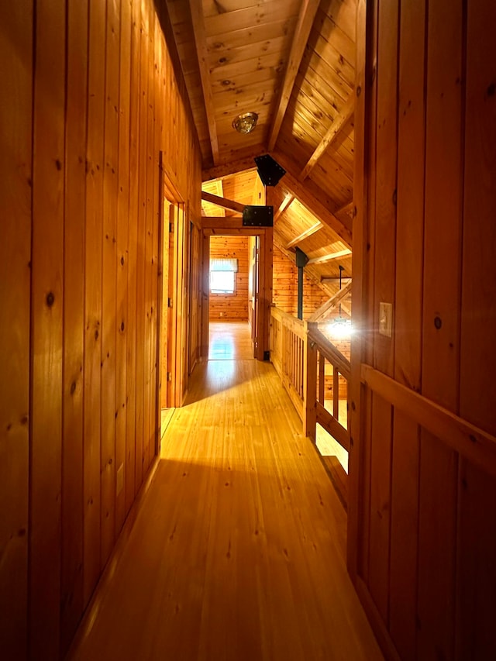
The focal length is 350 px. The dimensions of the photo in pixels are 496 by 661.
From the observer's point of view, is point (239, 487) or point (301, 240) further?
point (301, 240)

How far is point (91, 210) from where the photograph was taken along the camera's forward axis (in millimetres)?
1118

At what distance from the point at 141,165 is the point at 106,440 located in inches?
52.1

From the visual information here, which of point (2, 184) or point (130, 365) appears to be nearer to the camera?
point (2, 184)

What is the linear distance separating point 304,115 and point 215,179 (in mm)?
1679

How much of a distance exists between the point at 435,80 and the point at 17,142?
0.97m

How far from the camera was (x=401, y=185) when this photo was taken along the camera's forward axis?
1013 mm

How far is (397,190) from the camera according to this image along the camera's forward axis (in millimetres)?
1038

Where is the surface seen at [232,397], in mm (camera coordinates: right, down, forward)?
(-154, 687, 3518)

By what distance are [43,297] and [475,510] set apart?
1.06 meters

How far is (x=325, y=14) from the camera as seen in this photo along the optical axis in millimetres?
2479

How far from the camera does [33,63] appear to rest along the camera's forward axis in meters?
0.77

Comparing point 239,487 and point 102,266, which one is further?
point 239,487

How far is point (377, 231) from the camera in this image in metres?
1.18

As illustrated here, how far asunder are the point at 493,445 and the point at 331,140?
149 inches

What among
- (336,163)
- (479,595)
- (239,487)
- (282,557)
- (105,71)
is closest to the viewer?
(479,595)

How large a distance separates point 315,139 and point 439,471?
418cm

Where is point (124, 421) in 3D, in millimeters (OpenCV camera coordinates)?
(-553, 409, 1545)

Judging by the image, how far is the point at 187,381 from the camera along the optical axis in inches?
148

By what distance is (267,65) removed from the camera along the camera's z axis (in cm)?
311

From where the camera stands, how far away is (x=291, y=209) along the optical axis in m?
6.50

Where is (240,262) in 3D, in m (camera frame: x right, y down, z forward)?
(-0.25, -2.27, 11.48)

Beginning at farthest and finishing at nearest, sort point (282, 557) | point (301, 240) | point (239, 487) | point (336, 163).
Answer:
point (301, 240) → point (336, 163) → point (239, 487) → point (282, 557)
